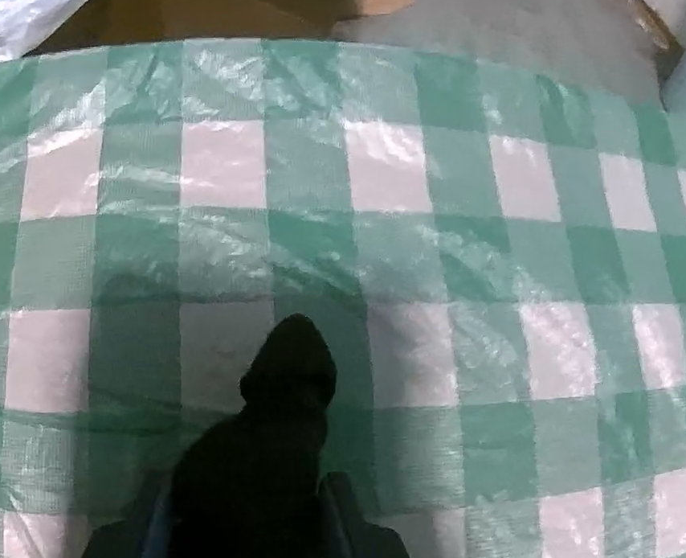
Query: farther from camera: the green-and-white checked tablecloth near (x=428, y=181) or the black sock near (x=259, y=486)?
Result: the green-and-white checked tablecloth
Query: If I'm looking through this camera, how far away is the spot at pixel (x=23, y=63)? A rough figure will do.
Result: approx. 0.16 meters
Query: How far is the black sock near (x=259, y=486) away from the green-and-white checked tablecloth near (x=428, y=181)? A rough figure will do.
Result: approx. 0.12 meters
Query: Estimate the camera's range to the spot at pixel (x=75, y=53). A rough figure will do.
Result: approx. 0.16 meters
